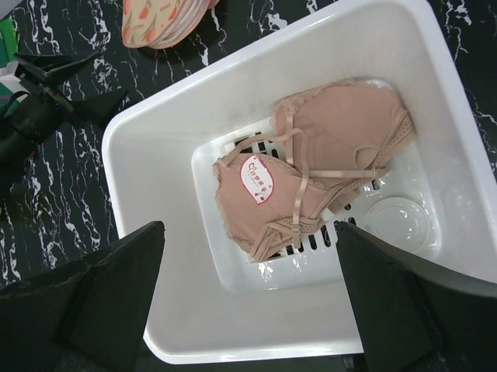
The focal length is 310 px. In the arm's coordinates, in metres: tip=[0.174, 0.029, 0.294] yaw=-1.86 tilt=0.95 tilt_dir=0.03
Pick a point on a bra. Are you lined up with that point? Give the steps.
Bra: pixel (311, 174)
Going straight down, the gripper lands at: (329, 207)
Gap right in the picture ≈ -0.018 m
Gap up in the picture ≈ 0.039 m
Picture right, in the arm's axes = (cos(yaw), sin(yaw)) = (cos(-1.86), sin(-1.86)) = (-0.285, -0.958)
Picture up, in the arm's axes = (-sin(yaw), cos(yaw)) = (0.958, -0.285)
Move = gap right × picture right + gap up × picture up = -0.018 × (-0.285, -0.958) + 0.039 × (0.958, -0.285) = (0.042, 0.006) m
New position = tip + move = (0.174, 0.029) + (0.042, 0.006) = (0.216, 0.035) m
Distance to move = √(0.042² + 0.006²) = 0.042 m
Lined up (within 0.02 m)? 0.042 ≥ 0.02, so no
